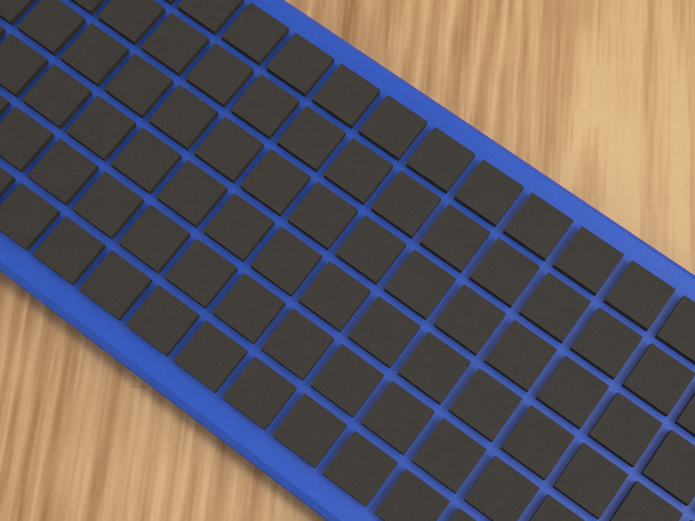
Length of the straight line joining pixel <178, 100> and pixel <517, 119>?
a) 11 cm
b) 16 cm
a) 11 cm
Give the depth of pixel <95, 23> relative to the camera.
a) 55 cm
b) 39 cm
b) 39 cm
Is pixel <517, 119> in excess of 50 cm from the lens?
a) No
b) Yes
a) No
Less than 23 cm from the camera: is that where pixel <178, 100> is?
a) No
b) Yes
a) No
